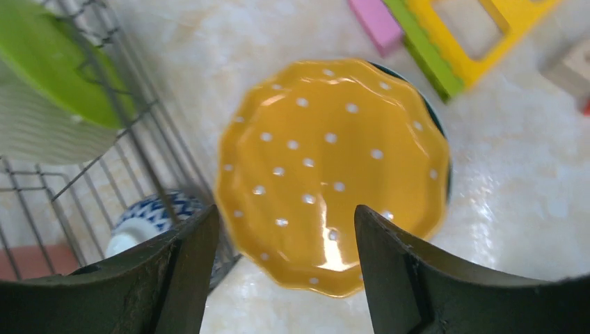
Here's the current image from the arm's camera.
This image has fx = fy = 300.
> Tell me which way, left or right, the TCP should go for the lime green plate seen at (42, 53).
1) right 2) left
2
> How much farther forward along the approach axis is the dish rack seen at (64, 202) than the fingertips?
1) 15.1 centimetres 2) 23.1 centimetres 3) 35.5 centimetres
1
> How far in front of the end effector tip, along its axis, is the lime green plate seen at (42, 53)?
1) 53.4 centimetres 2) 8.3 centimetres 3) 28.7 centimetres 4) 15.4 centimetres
4
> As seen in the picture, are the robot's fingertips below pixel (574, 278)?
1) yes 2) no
2
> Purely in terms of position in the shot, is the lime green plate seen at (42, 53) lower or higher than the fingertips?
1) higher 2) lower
1
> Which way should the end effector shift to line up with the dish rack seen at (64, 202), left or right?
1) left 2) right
1
